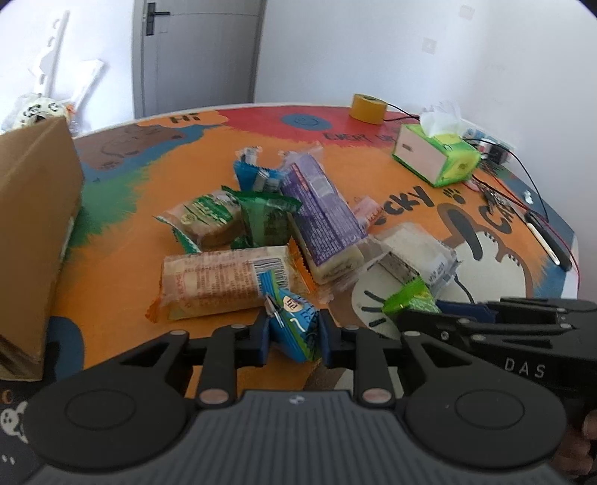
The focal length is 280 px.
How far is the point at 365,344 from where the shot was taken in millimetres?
90

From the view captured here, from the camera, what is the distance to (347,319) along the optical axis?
18.6 centimetres

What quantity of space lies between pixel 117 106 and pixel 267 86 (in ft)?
3.256

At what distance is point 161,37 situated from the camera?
117.0cm

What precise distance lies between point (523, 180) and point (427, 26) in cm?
59.6

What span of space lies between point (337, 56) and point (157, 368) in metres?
1.337

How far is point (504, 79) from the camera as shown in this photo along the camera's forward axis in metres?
0.509

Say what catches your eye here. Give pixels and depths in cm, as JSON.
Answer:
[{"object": "table", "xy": [111, 269], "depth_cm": 18.1}]

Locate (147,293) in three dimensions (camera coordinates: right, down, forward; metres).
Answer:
(-0.104, 0.031, 0.174)

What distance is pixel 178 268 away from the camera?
163 mm

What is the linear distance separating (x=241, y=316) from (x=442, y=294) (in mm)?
167

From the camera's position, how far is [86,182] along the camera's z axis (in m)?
0.256

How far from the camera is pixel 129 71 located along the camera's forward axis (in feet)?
3.959

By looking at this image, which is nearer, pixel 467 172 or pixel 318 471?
pixel 318 471

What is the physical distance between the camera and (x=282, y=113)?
0.491 m

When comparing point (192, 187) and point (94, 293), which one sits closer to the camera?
point (94, 293)

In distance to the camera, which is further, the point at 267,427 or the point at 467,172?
the point at 467,172

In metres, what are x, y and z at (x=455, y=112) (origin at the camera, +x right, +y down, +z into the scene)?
(0.261, -0.225, 0.362)
